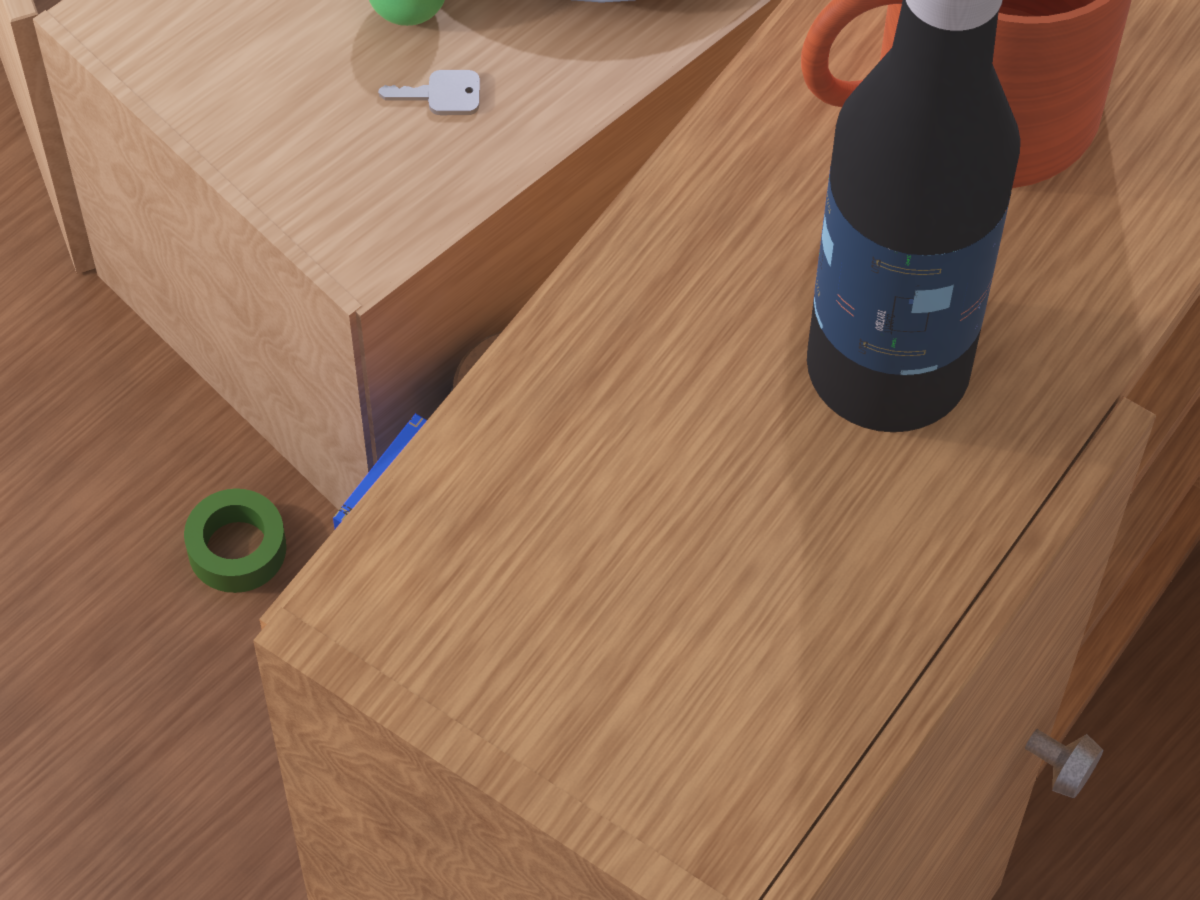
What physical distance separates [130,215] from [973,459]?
2.005 feet

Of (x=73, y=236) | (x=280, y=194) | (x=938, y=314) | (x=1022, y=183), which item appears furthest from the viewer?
(x=73, y=236)

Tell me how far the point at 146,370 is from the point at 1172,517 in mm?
553

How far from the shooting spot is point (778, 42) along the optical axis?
116.4 centimetres

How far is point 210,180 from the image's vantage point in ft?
4.638

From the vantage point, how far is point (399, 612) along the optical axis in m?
1.041

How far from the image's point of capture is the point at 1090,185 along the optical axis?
3.713 ft

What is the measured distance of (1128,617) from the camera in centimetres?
154.1

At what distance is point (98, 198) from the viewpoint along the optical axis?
5.134ft

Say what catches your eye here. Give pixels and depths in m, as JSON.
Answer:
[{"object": "key", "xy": [442, 92], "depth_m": 1.436}]

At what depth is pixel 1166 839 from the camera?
149.7 centimetres

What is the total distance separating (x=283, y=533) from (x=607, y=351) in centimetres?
50.0

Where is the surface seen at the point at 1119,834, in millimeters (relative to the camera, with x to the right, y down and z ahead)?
(259, 191, 1498)

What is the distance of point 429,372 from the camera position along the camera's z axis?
1.470m

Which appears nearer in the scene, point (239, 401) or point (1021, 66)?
point (1021, 66)

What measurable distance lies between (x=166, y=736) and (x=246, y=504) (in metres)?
0.130

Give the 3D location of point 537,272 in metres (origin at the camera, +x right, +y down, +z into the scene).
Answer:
(-0.031, -0.088, 1.484)

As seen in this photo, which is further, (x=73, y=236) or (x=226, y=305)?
(x=73, y=236)
